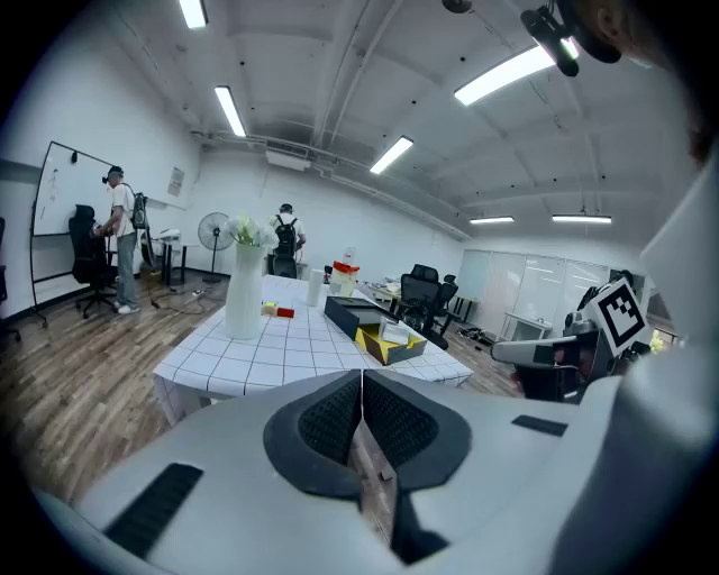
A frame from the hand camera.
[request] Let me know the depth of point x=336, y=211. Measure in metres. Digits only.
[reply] 3.96
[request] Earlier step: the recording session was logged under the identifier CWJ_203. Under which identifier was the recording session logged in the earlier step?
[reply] CWJ_203
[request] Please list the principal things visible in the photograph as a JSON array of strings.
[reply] ["gripper jaws", "table with a grid-patterned cover", "white vase with white flowers", "open box", "small red object", "office chairs", "standing fan", "whiteboard", "people", "square black-and-white marker", "ceiling lights"]
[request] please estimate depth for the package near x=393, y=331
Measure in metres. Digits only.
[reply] 0.60
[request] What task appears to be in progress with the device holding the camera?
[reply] A gripper with empty jaws appears to be positioned at a table of objects, possibly in order to handle one of them.
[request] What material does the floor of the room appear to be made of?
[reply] Wood or wood-effect planks
